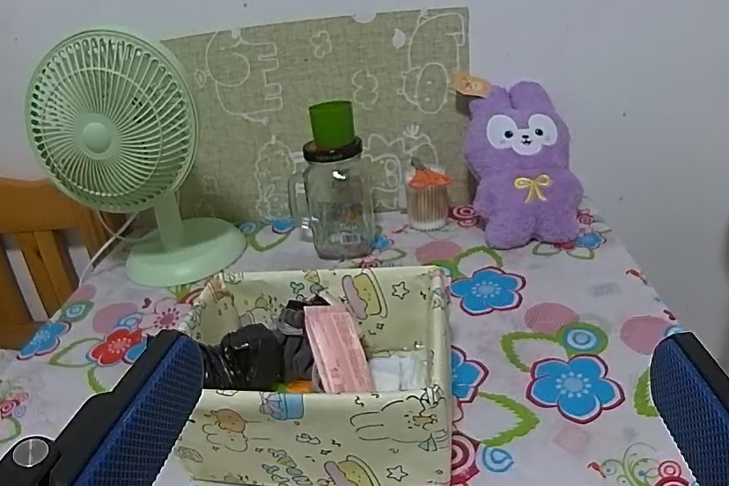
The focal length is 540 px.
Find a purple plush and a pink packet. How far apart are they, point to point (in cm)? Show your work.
Purple plush: at (519, 140), depth ≈ 66.1 cm
Pink packet: at (339, 355), depth ≈ 36.1 cm
Gap across the image ≈ 24.5 cm
Depth gap = 66.1 − 36.1 = 30.0 cm
Total distance = √(gap across the image² + depth gap²) = √(24.5² + 30.0²) = 38.7 cm
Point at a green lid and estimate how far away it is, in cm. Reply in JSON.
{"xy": [334, 128], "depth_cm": 61.3}
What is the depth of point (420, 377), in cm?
38.7
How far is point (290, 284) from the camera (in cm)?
43.2
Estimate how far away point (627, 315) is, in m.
0.496
